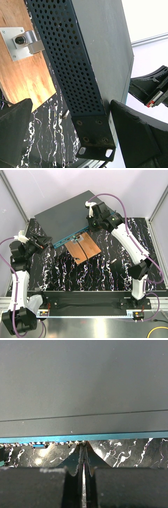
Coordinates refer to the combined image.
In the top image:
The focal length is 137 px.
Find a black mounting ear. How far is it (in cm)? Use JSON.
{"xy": [95, 134], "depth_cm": 15.2}
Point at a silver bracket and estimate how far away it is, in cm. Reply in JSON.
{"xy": [19, 42], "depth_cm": 40.6}
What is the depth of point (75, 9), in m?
0.112
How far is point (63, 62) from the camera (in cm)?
13.3
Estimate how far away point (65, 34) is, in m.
0.120
